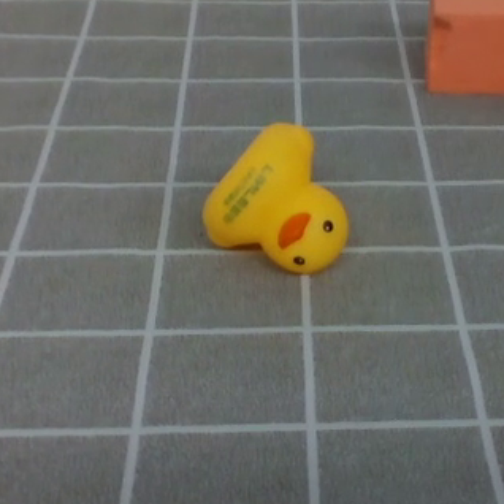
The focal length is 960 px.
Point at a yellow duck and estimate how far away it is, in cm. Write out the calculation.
Location: (267, 203)
Edge pixels: (235, 165), (340, 251)
Size in the image = sqrt((340 - 235)^2 + (251 - 165)^2) = 136 px
Actual size: about 4.5 cm
Distance from the camera = focal length * actual size / size in the image = 960 * 4.5 / 136 = 31.8 cm
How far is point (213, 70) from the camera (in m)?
0.425
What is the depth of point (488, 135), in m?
0.389
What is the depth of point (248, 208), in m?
0.309
